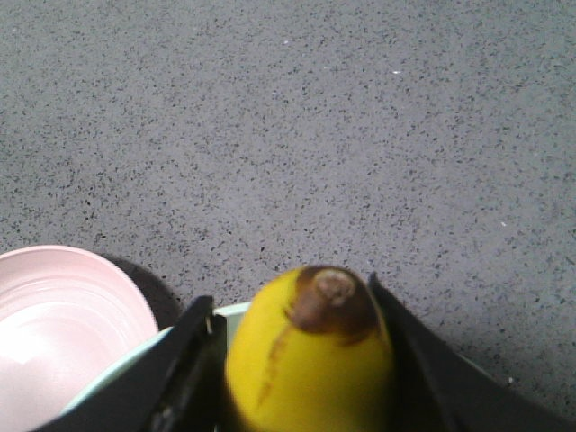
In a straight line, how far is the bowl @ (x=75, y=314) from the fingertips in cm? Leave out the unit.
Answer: 21.3
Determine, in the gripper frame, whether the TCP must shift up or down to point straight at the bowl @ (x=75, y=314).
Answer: down
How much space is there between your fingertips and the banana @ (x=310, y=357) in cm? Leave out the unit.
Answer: 4.0
